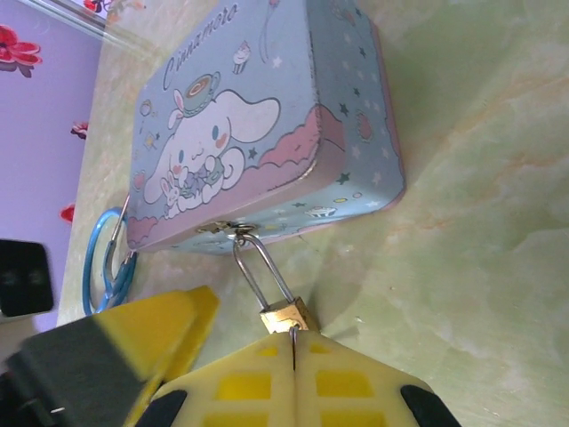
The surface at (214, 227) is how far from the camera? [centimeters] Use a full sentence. The camera is separated from the surface at (214, 227) by 18.8 cm.
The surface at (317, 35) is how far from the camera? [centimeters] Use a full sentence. The camera is separated from the surface at (317, 35) by 14.7 cm.
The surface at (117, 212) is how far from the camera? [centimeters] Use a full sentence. The camera is separated from the surface at (117, 212) by 45.0 cm.
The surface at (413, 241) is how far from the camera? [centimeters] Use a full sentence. The camera is separated from the surface at (413, 241) by 17.5 cm.
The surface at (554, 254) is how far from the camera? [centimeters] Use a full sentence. The camera is separated from the surface at (554, 254) by 13.4 cm.
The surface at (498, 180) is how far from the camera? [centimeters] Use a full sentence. The camera is separated from the surface at (498, 180) by 15.2 cm.
